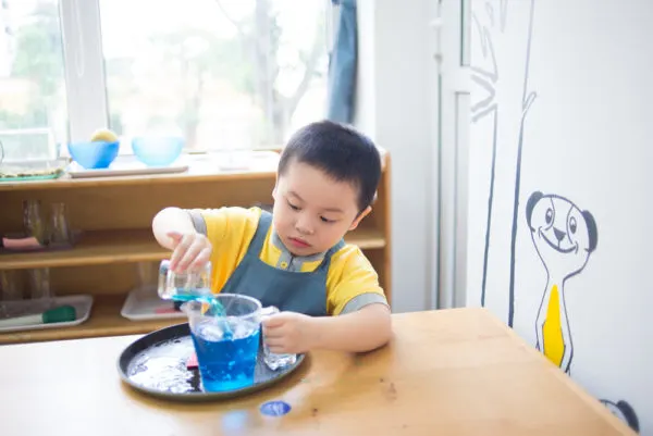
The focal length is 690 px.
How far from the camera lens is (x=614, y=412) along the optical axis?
3.67 ft

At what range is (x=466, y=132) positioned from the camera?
2258 millimetres

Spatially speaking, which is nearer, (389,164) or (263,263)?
(263,263)

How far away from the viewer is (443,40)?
7.88 feet

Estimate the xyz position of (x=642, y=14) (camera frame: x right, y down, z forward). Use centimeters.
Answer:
(47, -30, 102)

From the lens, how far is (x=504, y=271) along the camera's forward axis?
1504 millimetres

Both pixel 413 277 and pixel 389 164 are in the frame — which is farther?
pixel 413 277

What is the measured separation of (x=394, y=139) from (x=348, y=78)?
1.08ft

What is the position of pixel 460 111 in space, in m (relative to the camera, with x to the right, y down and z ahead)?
(0.45, -0.36, 2.30)

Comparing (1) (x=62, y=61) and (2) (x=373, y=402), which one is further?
(1) (x=62, y=61)

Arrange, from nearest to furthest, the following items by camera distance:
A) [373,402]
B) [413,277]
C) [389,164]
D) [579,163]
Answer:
[373,402]
[579,163]
[389,164]
[413,277]

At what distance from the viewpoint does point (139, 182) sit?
227cm

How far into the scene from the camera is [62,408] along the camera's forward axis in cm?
86

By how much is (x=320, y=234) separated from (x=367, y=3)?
170 cm

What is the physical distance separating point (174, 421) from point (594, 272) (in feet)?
2.40

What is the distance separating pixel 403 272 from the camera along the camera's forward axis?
2703 mm

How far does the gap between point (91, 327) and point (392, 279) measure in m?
1.11

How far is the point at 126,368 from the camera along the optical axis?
96cm

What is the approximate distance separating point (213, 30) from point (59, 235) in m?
1.01

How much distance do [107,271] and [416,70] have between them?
4.58ft

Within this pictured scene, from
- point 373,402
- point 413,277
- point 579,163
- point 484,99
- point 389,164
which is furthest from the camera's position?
point 413,277

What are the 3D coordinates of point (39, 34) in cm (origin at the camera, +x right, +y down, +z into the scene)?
(-112, -72, 268)

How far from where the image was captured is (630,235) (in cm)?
106
